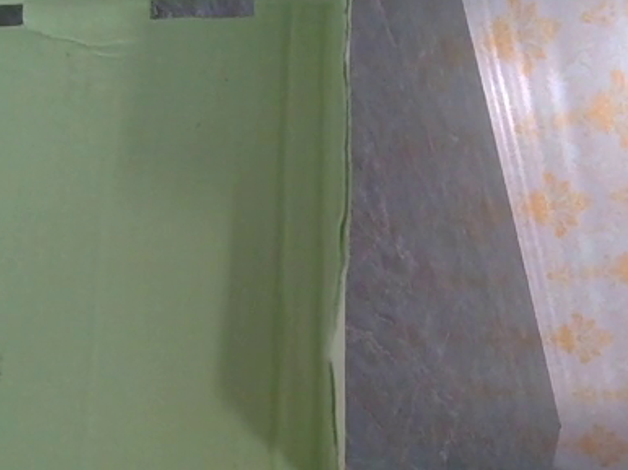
Prompt: At what distance from the camera does the paper box at [57, 291] appear?
Response: approx. 151 mm

Prompt: Based on this photo, what's the distance between point [566, 322] and the paper box at [57, 291]?
Response: approx. 528 mm

Prompt: Range to point [8, 21]?
Response: approx. 163 mm

Prompt: What's farther from the viewpoint: point [448, 223] or point [61, 218]?
Response: point [448, 223]

Prompt: From where this photo was taken, how far away is point [266, 62]?
Response: approx. 177 mm

Prompt: What's the 3D distance point [61, 218] to point [8, 21]?
Response: approx. 52 mm

Prompt: What's the distance from my viewpoint to point [566, 322]?
Response: approx. 582 mm

